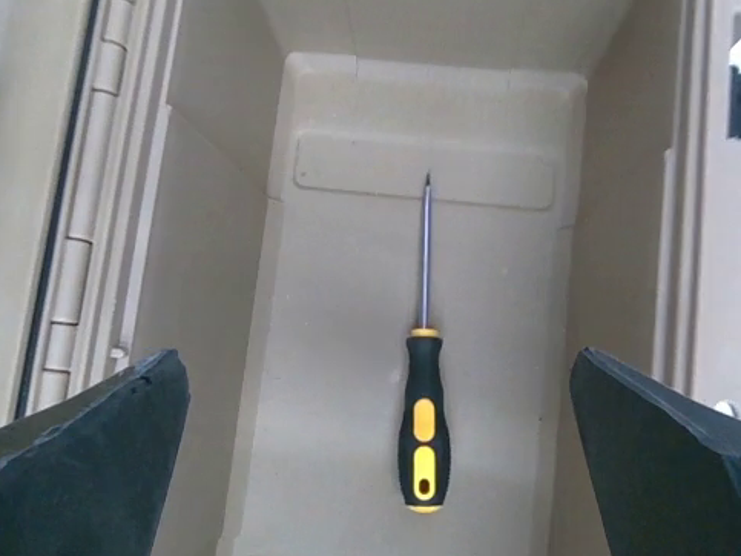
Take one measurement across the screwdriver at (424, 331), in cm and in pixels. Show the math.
True size ≈ 19.7 cm
Edges: (424, 180), (424, 512)
Size in the image = 512 - 180 = 332 px
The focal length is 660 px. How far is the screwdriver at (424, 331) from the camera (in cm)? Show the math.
Depth = focal length * true size / size in the image = 660 * 19.7 / 332 = 39.2 cm
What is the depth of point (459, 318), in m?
0.402
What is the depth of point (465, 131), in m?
0.418
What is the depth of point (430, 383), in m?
0.378
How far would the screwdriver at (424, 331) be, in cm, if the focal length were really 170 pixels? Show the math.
Depth = focal length * true size / size in the image = 170 * 19.7 / 332 = 10.1 cm
